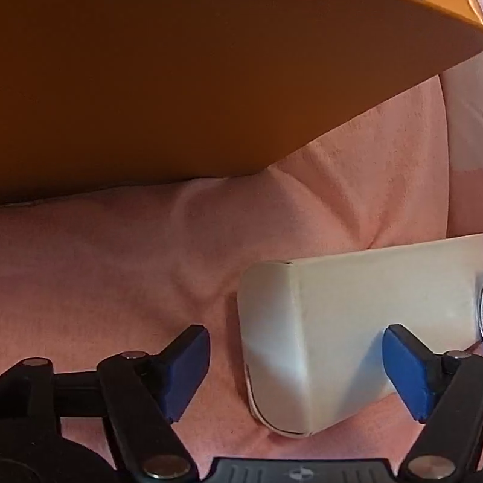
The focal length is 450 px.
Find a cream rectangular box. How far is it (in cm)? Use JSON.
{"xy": [316, 319], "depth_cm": 14.0}
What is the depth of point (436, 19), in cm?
8.8
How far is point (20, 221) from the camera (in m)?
0.115
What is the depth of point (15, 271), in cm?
11.2
